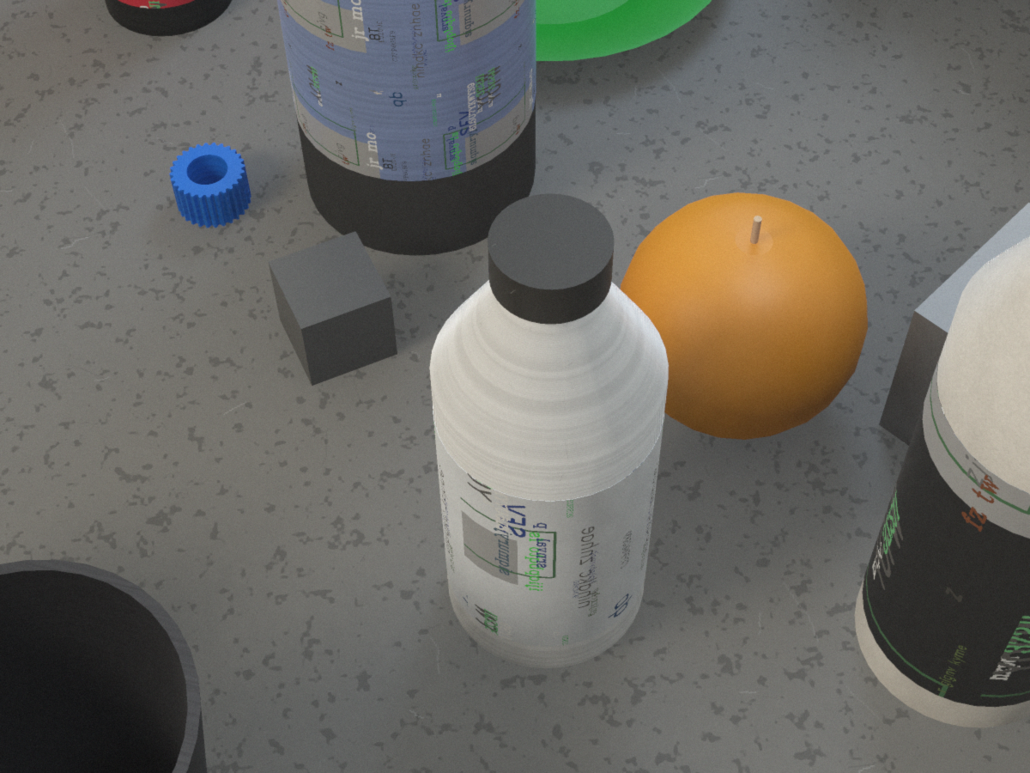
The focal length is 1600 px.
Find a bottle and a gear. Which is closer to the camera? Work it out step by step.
Bottle: at (548, 440), depth: about 39.8 cm
Gear: at (210, 185), depth: about 59.1 cm
Compare the depths: 39.8 < 59.1
Answer: bottle
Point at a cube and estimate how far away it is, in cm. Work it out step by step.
Location: (334, 307)
Endpoints: (312, 247), (357, 367)
Size in the image = sqrt((357 - 312)^2 + (367 - 247)^2) = 128 px
Physical size: about 4.5 cm
Depth = focal length * physical size / size in the image = 1600 * 4.5 / 128 = 56.2 cm
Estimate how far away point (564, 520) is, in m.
0.423
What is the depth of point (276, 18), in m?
0.669
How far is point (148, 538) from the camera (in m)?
0.523
